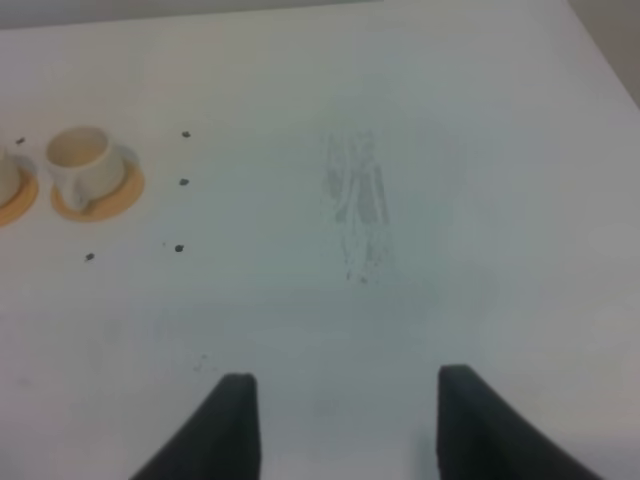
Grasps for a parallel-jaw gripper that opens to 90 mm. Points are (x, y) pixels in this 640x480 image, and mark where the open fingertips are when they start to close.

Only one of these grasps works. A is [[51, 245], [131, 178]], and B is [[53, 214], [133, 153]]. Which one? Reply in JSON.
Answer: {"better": "B", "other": "slips"}

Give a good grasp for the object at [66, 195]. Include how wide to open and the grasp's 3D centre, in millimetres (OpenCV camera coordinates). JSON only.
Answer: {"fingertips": [[43, 193], [136, 159]], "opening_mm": 76, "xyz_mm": [-183, -55, 488]}

